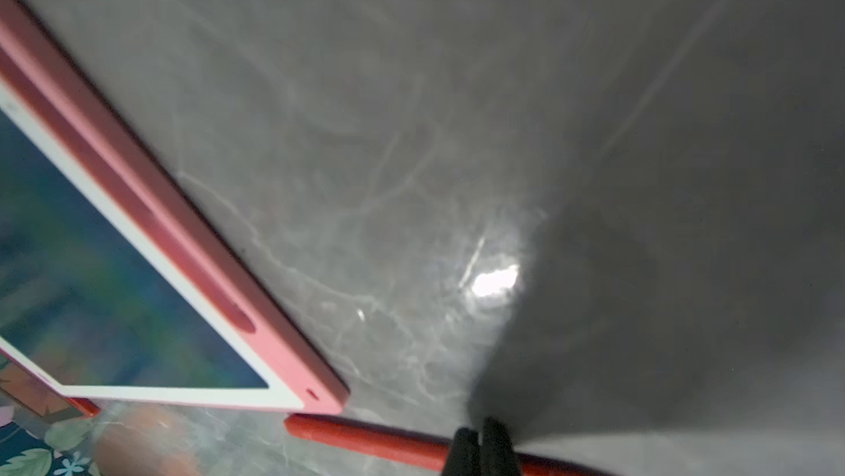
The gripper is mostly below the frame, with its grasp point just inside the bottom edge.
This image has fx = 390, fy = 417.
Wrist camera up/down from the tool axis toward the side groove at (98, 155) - Up.
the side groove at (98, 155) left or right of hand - Left.
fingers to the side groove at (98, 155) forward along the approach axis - 17 mm.
